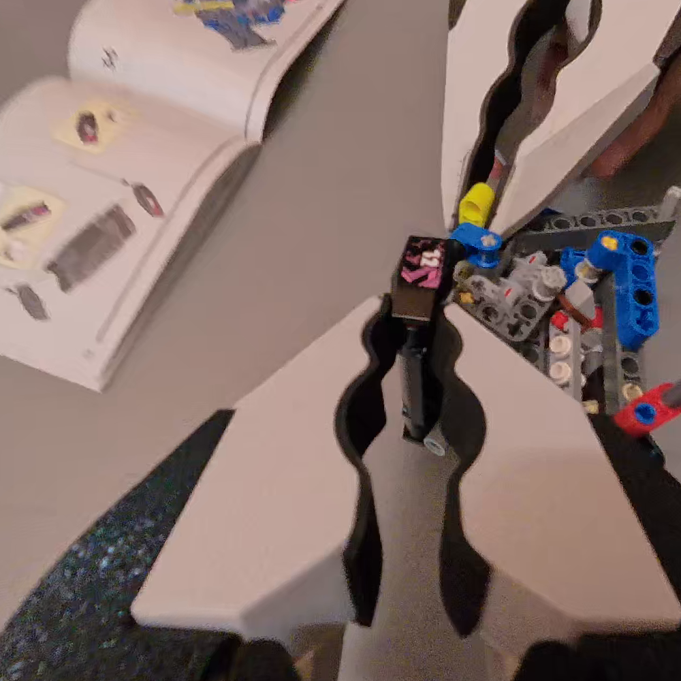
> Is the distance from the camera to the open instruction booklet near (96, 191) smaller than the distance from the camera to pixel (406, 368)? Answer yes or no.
No.
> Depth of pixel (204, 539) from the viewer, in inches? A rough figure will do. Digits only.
3
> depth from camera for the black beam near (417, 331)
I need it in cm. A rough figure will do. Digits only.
13
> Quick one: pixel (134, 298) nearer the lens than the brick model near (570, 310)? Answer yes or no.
No.
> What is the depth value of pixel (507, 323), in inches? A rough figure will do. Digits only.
6
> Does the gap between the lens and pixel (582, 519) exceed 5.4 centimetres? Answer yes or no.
Yes.
